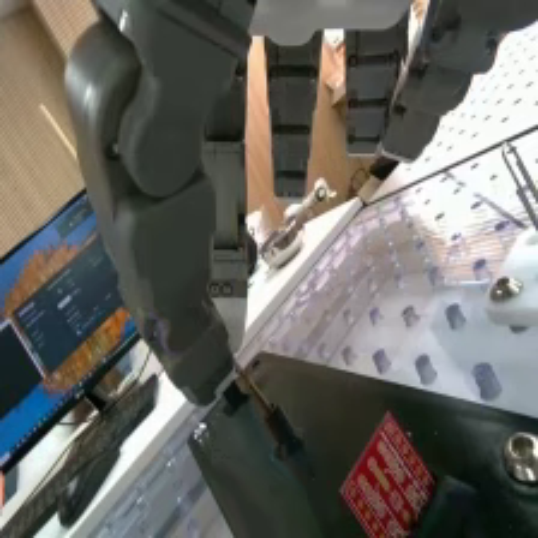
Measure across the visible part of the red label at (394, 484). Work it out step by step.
Real size ≈ 2.0 cm
Endpoints: (356, 461), (426, 503)
Size in pixels = √((426 − 356)² + (503 − 461)²) = 82 px
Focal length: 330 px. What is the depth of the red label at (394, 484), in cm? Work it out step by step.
Depth = focal length × real size / size in pixels = 330 × 2.0 / 82 = 8.0 cm
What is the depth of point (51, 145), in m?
2.37
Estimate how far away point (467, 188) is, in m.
0.22
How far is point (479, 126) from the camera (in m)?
0.29
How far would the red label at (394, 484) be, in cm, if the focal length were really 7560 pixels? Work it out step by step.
Depth = focal length × real size / size in pixels = 7560 × 2.0 / 82 = 184.4 cm
